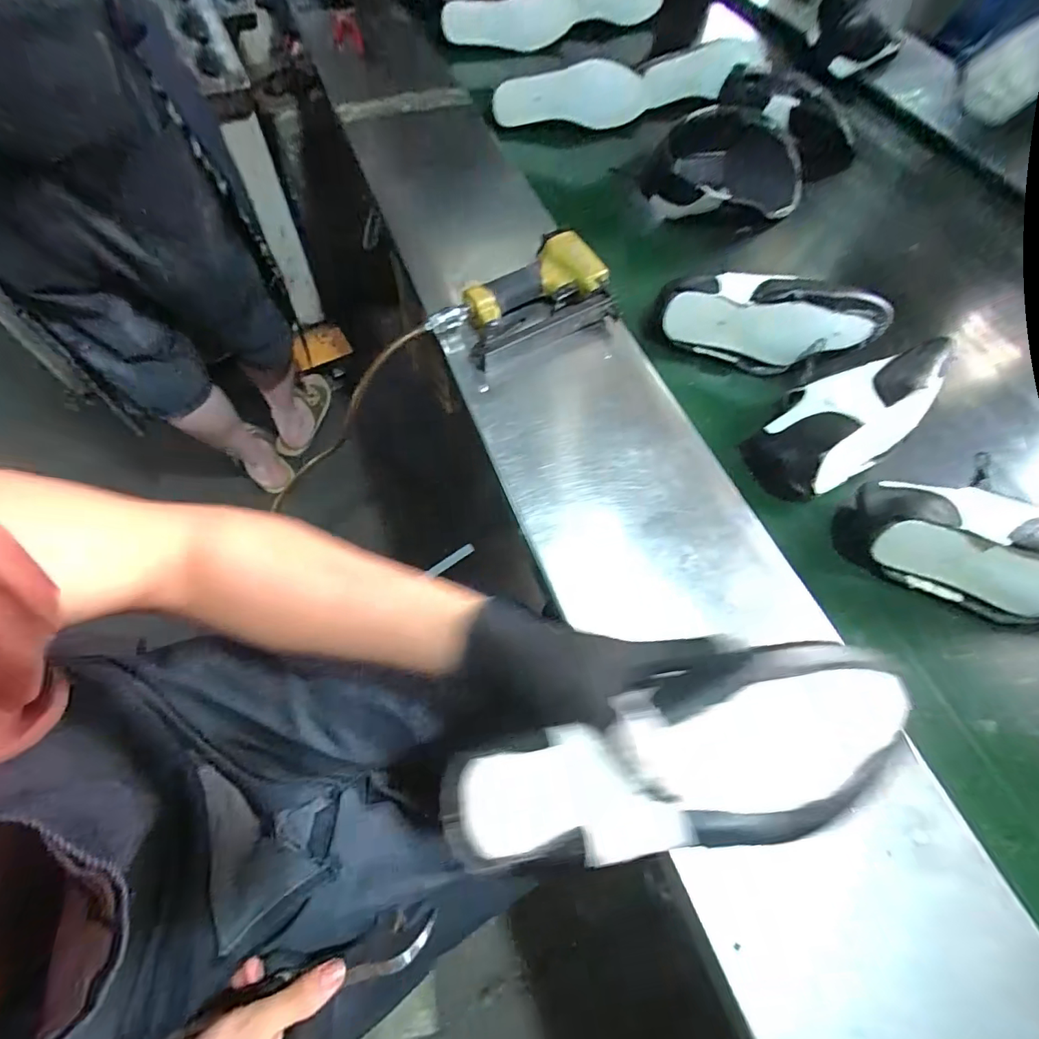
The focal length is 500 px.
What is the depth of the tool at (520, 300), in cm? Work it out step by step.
Edges: (433, 335), (581, 236)
Real size parallel to the image plane ~ 21.0 cm
Apparent size = sqrt((581 - 433)**2 + (335 - 236)**2) = 178 px
Depth = focal length * real size / apparent size = 500 * 21.0 / 178 = 59.0 cm
